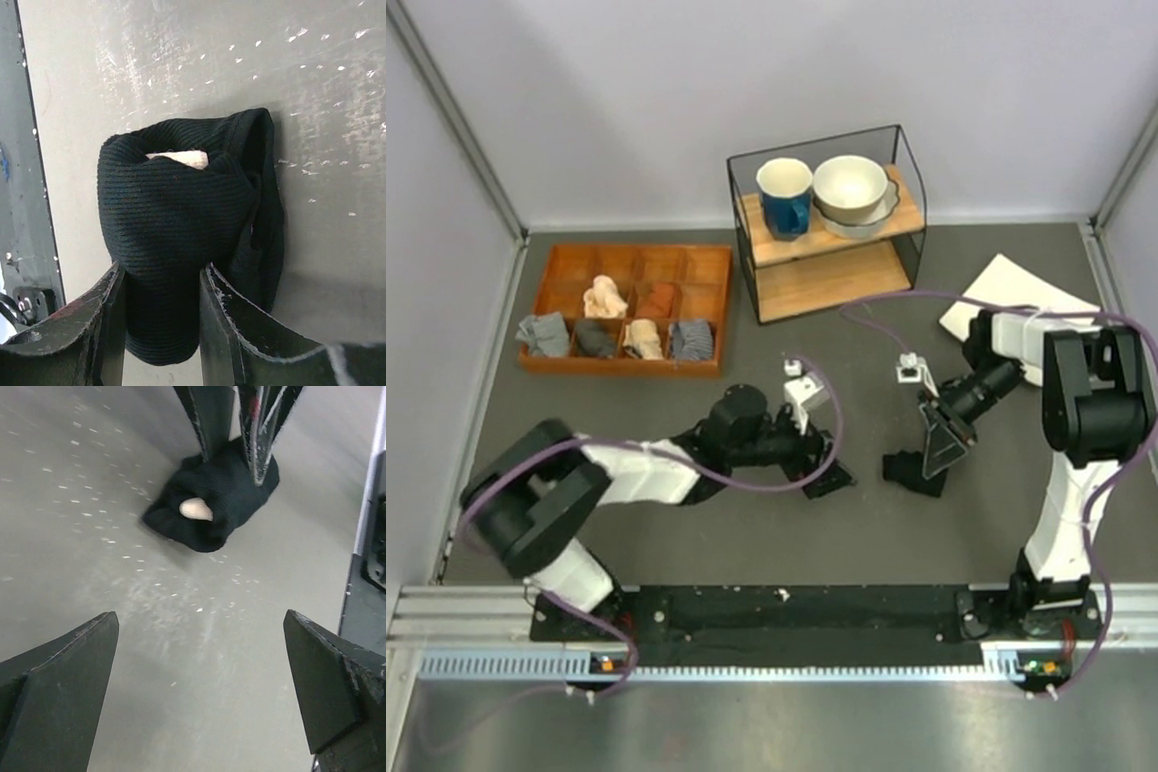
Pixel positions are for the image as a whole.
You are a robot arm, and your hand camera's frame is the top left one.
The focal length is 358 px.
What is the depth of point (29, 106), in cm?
28.2
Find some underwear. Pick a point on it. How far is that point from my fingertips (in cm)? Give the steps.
Where the fingertips would meet: at (164, 270), depth ≈ 14.9 cm
Underwear: at (173, 228), depth ≈ 12.2 cm
Ahead = object depth − fingertip depth = 12.2 − 14.9 = -2.7 cm
Right of the fingertips ≈ 0.4 cm
Down from the fingertips ≈ -1.8 cm
Distance = √(ahead² + right² + down²) = √((-2.7)² + 0.4² + (-1.8)²) = 3.3 cm
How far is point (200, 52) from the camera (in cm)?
16.1
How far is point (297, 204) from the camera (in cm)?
13.8
